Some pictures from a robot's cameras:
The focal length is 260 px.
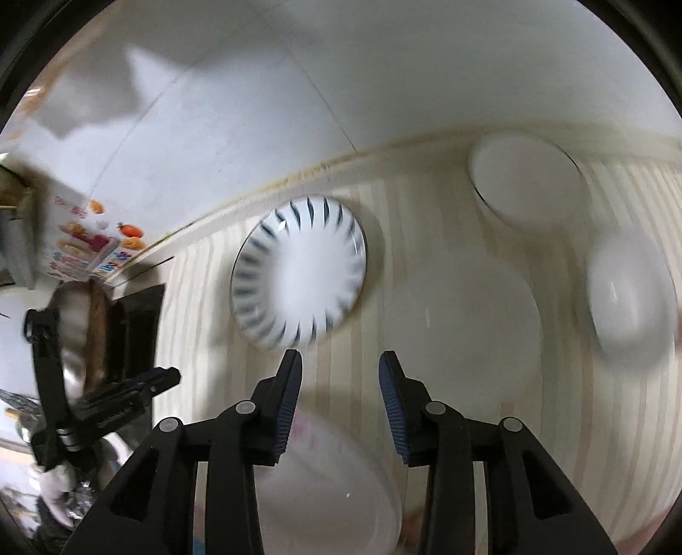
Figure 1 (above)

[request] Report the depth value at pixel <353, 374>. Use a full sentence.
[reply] Pixel <353, 374> sits 240 mm from the camera.
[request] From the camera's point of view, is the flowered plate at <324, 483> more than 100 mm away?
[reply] Yep.
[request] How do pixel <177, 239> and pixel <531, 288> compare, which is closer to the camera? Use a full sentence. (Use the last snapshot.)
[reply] In the comparison between pixel <177, 239> and pixel <531, 288>, the closer to the camera is pixel <531, 288>.
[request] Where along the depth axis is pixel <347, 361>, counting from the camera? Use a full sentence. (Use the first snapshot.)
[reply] The camera sees pixel <347, 361> at a depth of 246 mm.
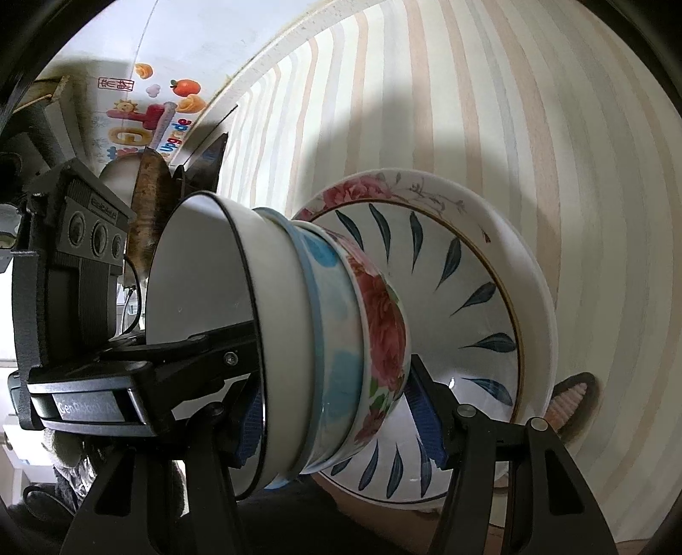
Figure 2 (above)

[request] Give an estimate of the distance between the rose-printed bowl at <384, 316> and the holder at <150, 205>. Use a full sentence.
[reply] In the real scene, the rose-printed bowl at <384, 316> and the holder at <150, 205> are separated by 433 mm, point to point.
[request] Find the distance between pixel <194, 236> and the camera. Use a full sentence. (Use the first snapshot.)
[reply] The camera's distance to pixel <194, 236> comes out to 403 mm.
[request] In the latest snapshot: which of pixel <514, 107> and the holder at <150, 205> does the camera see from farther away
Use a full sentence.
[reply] In terms of distance to the camera, between pixel <514, 107> and the holder at <150, 205> the larger belongs to the holder at <150, 205>.
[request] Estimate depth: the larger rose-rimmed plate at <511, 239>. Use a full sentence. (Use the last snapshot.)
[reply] The larger rose-rimmed plate at <511, 239> is at a depth of 81 mm.
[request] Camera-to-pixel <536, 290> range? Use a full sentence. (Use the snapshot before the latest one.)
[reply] Pixel <536, 290> sits 187 mm from the camera.
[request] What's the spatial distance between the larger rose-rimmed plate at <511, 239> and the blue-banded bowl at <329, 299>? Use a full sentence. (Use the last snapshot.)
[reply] From the larger rose-rimmed plate at <511, 239> to the blue-banded bowl at <329, 299> it is 70 mm.
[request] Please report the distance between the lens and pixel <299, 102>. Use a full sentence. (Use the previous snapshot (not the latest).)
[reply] Pixel <299, 102> lies at roughly 196 mm from the camera.
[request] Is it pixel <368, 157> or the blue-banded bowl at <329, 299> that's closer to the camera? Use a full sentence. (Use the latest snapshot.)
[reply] Comparing how far pixel <368, 157> and the blue-banded bowl at <329, 299> are from the camera, the nearer is the blue-banded bowl at <329, 299>.
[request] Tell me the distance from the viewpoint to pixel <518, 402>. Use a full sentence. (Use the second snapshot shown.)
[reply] From where the picture was taken, pixel <518, 402> is about 83 mm away.
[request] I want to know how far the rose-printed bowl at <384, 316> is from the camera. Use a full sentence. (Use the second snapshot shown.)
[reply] The camera is separated from the rose-printed bowl at <384, 316> by 93 mm.
